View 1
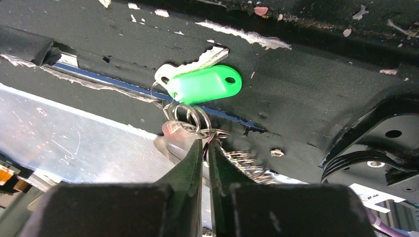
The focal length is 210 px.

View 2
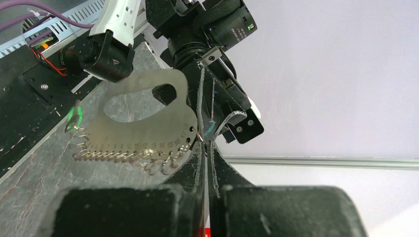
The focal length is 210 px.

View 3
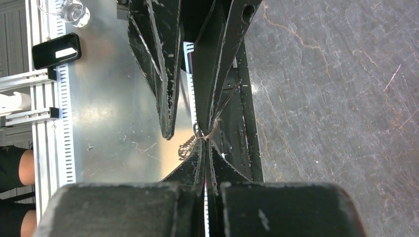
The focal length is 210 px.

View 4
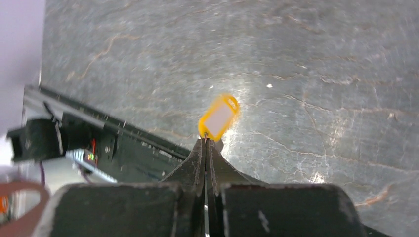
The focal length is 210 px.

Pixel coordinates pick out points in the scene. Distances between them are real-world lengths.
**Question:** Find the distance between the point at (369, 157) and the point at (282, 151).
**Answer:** ~0.111 m

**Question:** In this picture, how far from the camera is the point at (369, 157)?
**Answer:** ~0.282 m

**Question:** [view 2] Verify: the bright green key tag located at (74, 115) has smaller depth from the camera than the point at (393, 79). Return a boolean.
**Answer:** True

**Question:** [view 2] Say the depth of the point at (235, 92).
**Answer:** ~0.242 m

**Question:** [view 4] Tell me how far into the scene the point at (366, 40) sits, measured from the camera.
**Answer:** ~0.274 m

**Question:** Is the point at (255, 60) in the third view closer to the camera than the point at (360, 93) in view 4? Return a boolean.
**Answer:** False

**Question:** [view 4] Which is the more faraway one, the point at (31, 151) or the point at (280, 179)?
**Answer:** The point at (31, 151)

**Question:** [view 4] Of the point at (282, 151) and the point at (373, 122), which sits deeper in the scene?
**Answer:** The point at (282, 151)

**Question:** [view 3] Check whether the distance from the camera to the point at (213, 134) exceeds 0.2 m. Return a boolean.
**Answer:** True

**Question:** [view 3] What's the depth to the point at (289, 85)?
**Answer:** ~0.506 m

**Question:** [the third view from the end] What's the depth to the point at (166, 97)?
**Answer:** ~0.207 m

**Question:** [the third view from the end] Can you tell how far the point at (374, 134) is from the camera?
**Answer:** ~0.737 m

